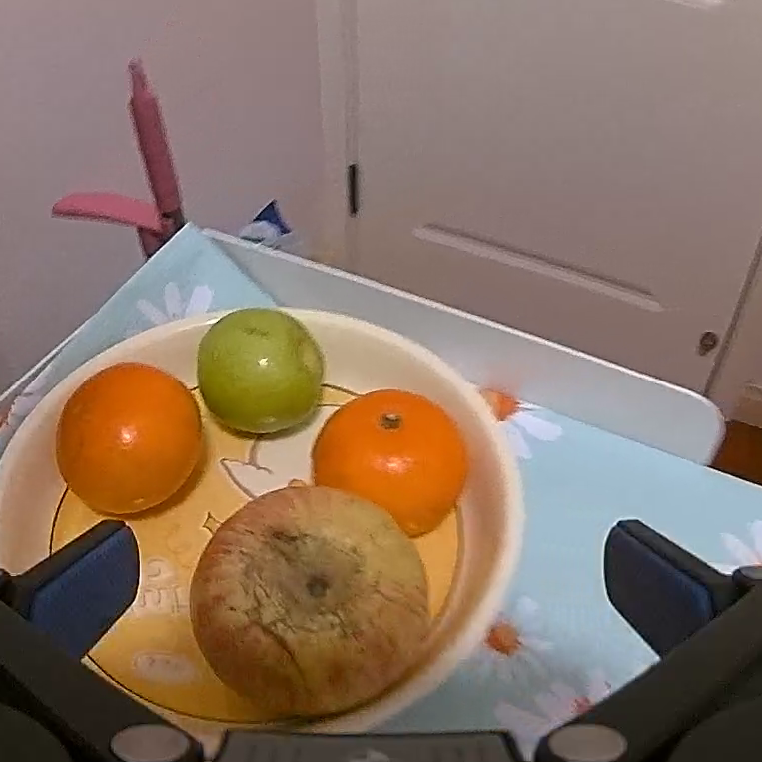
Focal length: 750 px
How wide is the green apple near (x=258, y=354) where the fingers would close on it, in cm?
5.0 cm
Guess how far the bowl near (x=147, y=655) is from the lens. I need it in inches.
9.5 in
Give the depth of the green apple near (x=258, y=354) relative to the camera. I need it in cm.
28.9 cm
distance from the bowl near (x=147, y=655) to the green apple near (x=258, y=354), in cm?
12.2 cm
